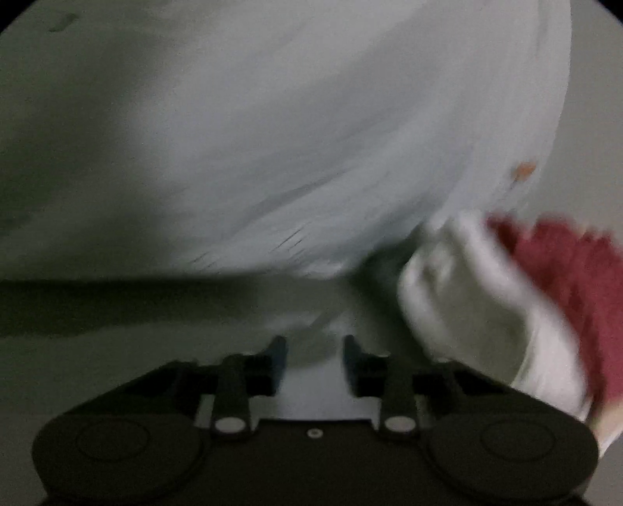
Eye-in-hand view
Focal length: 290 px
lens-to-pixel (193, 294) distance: 25.8 centimetres
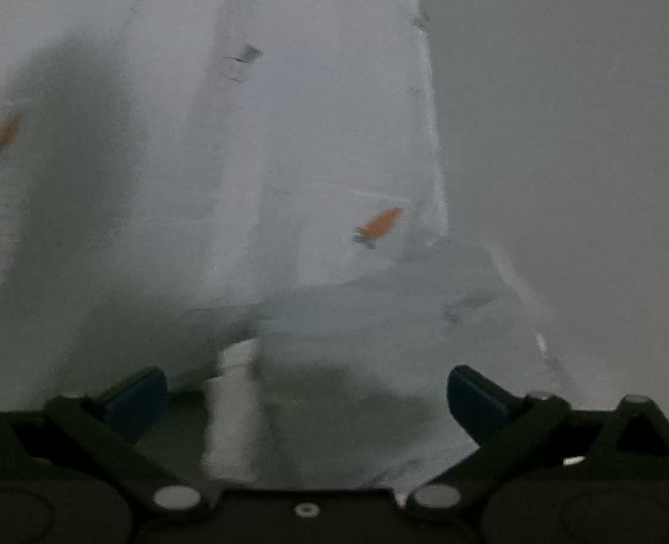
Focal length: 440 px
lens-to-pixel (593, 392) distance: 37.8 centimetres
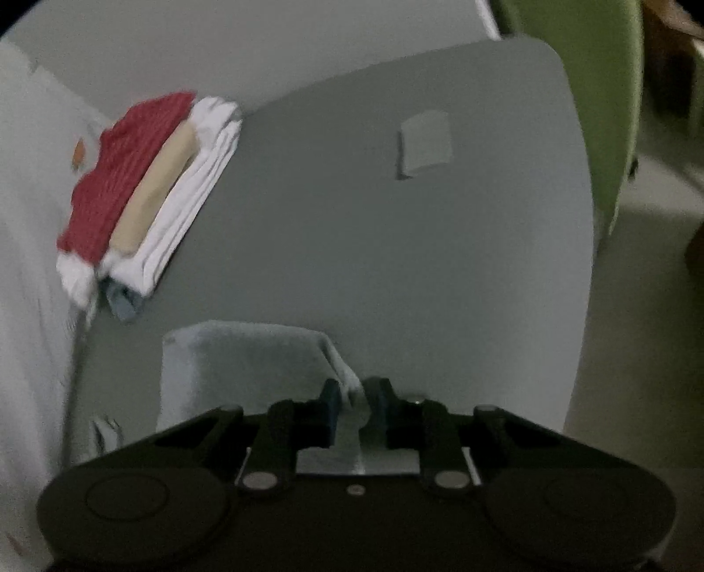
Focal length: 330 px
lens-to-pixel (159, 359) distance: 28.9 centimetres
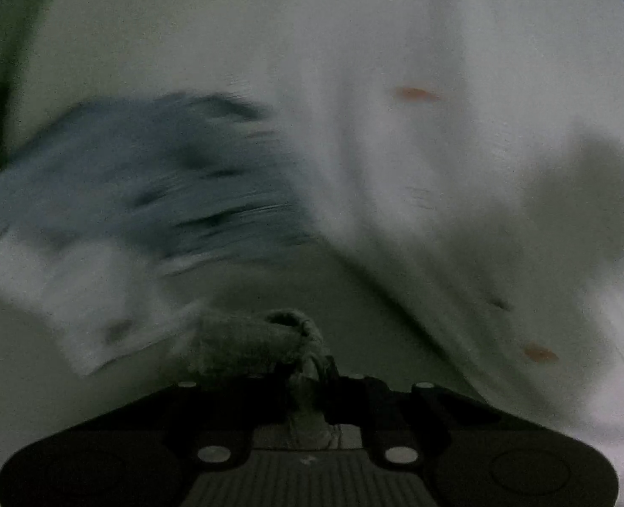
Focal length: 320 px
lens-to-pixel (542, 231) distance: 38.1 centimetres
